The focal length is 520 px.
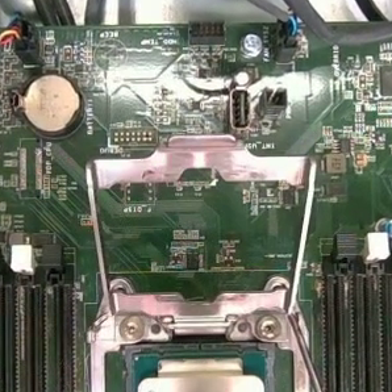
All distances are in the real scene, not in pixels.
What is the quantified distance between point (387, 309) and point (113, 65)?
0.424 ft

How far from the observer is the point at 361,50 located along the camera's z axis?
0.194 meters

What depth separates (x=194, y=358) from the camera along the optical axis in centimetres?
17.2

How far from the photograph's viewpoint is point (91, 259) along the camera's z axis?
0.182 m

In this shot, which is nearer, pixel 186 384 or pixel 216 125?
pixel 186 384

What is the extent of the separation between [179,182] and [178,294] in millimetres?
39

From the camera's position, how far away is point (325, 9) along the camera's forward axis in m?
0.210

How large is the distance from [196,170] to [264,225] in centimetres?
3.1

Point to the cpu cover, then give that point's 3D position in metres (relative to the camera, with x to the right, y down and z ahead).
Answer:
(199,166), at (0.001, -0.010, 0.185)

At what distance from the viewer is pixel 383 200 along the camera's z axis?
18.7 centimetres

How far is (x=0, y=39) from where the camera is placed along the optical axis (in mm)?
169

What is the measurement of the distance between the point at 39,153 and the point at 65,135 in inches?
0.45

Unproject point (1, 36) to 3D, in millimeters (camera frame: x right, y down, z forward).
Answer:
(-62, -51, 168)

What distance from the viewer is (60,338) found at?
0.577ft

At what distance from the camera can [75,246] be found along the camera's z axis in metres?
0.182

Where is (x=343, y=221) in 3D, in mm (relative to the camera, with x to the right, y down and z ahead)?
(52, 9, 186)
